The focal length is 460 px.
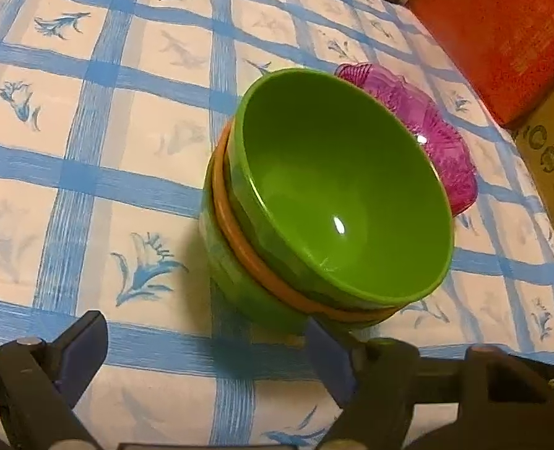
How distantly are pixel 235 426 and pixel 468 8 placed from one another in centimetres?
77.7

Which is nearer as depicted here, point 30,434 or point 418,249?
point 30,434

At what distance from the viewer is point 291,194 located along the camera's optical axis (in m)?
0.322

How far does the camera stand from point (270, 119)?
0.925ft

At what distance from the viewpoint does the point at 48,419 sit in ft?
0.214

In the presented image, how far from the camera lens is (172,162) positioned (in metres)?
0.350

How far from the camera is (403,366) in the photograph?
0.320 ft

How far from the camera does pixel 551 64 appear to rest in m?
0.616

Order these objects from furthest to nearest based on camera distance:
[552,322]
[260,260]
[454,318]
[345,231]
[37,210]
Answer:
1. [552,322]
2. [454,318]
3. [345,231]
4. [37,210]
5. [260,260]

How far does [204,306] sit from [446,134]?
346 millimetres

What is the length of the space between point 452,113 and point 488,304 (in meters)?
0.314

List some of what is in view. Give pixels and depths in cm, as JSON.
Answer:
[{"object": "blue-checked tablecloth", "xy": [22, 124], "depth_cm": 30.3}, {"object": "red bag", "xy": [512, 0], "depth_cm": 64.0}]

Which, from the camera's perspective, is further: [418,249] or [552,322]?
[552,322]

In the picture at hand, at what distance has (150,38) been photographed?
420 mm

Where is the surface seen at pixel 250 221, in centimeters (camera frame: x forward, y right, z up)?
(21.6, -1.2, 0.1)

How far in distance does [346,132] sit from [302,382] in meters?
0.172

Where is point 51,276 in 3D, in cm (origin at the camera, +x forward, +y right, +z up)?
(25.8, -13.7, -3.3)

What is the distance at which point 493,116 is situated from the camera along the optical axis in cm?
72.0
